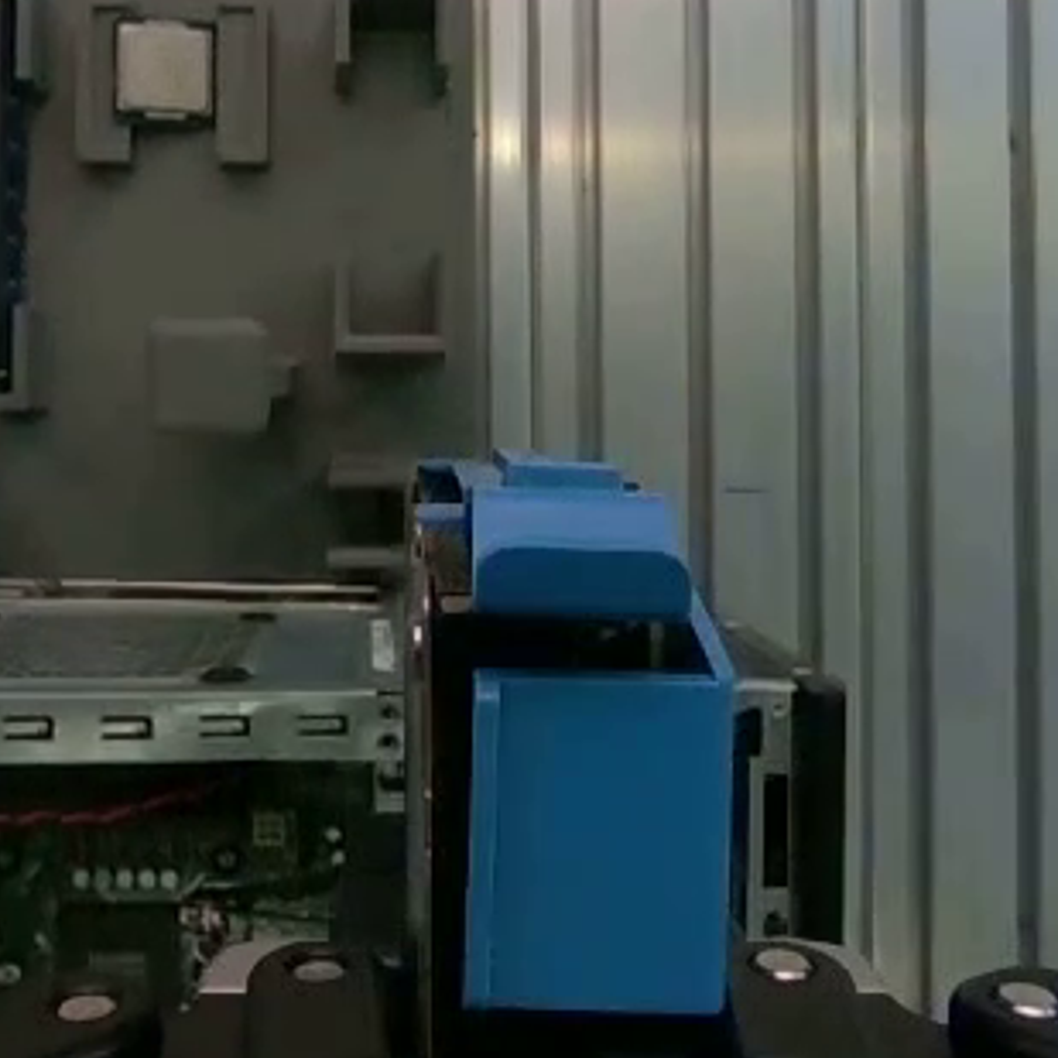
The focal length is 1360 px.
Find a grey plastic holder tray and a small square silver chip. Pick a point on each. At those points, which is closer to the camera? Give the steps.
Grey plastic holder tray: pixel (176, 337), depth ~ 33.7 cm
Small square silver chip: pixel (166, 63), depth ~ 46.7 cm
Compare the depths: 33.7 < 46.7
Answer: grey plastic holder tray
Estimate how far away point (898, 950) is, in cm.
48.8
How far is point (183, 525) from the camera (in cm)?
47.3
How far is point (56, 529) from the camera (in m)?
0.470
